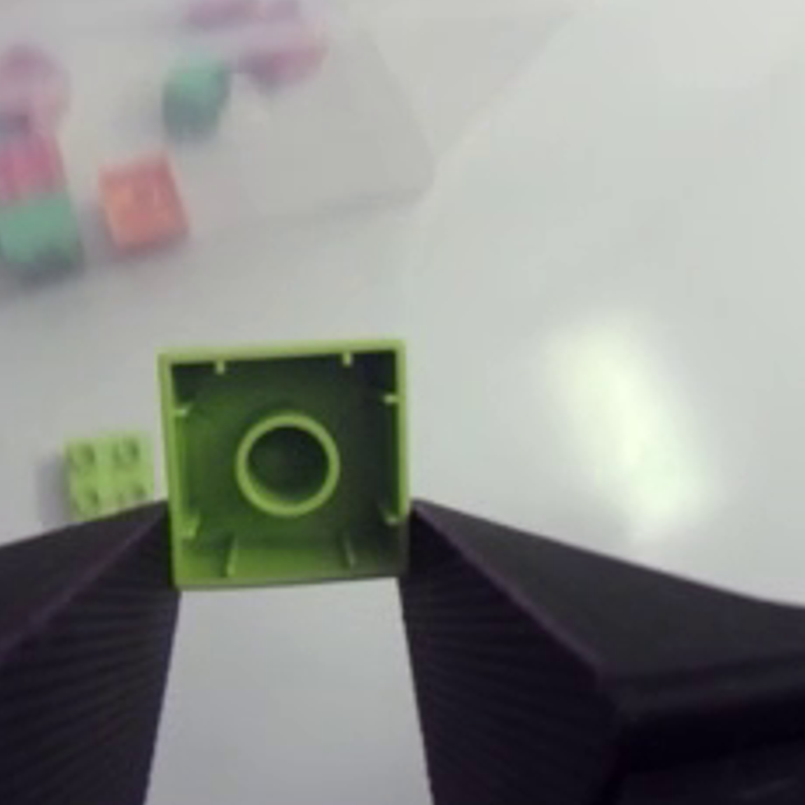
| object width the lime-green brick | 3.2 cm |
